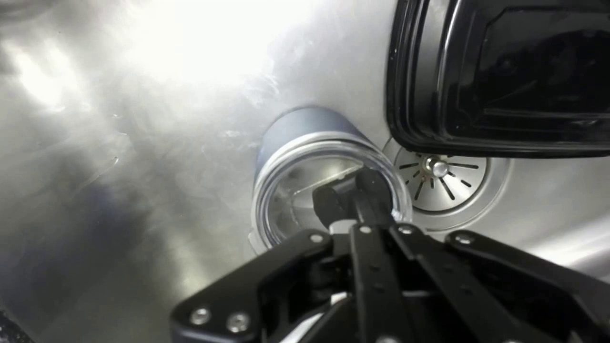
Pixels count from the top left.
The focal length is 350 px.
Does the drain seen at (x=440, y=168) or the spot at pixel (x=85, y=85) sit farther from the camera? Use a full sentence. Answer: Depth comparison of the drain seen at (x=440, y=168) and the spot at pixel (x=85, y=85): the farther is the drain seen at (x=440, y=168).
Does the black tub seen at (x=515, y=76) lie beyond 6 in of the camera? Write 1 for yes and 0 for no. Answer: 1
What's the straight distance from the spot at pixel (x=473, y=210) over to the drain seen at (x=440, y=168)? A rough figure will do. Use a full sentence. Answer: Measured in 3D, the distance from the spot at pixel (x=473, y=210) to the drain seen at (x=440, y=168) is 2 in.
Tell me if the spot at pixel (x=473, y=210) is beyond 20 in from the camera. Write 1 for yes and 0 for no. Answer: 0
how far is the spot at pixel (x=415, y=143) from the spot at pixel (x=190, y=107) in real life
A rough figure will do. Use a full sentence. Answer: From the spot at pixel (x=190, y=107) to the spot at pixel (x=415, y=143) it is 7 in.
